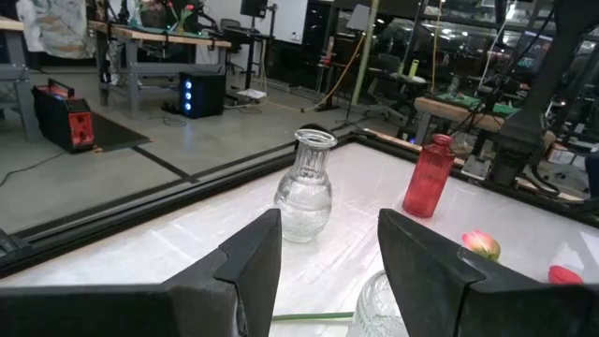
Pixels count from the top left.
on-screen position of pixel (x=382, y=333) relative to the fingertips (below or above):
below
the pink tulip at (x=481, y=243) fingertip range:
36.2 centimetres
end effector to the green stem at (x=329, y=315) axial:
12.5 centimetres
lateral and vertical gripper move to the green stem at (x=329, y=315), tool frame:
right by 1.5 centimetres / down by 16.9 centimetres
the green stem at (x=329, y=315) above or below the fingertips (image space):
below
